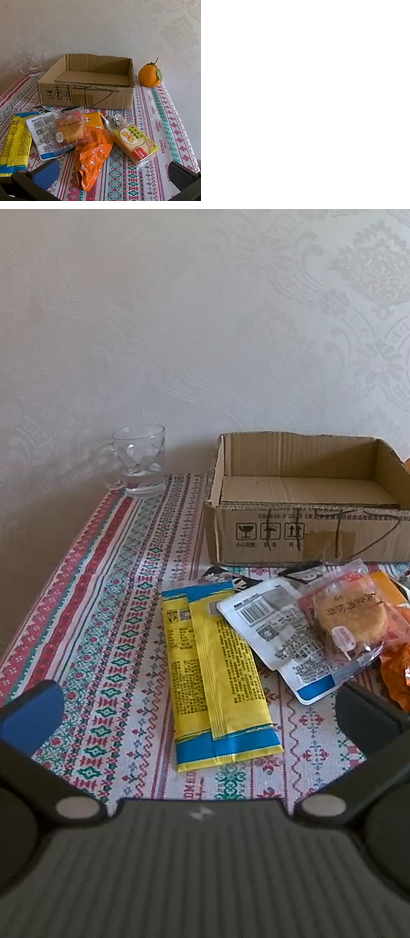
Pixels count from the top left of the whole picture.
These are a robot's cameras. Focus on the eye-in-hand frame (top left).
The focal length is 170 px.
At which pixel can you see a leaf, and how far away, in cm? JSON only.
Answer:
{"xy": [158, 74], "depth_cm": 55.8}

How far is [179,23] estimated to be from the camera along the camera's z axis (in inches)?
21.40

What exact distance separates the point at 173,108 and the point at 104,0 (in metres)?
0.44

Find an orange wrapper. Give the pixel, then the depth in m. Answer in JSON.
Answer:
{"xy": [93, 150], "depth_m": 0.289}

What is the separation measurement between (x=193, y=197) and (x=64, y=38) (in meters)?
0.66

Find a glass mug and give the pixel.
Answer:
[32, 63]

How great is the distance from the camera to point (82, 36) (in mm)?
613

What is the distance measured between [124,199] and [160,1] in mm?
622

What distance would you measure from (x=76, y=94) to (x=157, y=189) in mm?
289

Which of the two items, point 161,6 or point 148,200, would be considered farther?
point 161,6

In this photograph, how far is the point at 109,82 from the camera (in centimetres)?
58.3

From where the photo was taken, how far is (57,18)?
0.58 meters

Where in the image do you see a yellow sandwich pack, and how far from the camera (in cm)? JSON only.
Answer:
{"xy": [135, 142], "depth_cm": 31.0}

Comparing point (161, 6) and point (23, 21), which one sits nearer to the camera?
point (161, 6)

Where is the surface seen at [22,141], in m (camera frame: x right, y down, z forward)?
(-0.161, 0.078, 0.312)

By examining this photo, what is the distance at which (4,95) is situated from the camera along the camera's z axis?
0.51 metres

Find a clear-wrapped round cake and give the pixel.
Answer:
(69,130)

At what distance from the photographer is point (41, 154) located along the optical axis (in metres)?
0.30

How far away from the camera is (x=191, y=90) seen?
0.67 metres

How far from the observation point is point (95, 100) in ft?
1.41

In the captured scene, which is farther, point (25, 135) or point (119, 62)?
point (119, 62)

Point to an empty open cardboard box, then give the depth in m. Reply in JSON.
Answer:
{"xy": [86, 97], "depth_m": 0.426}

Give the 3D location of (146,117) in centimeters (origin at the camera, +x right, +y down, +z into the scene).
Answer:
(11.9, 4.3, 42.7)
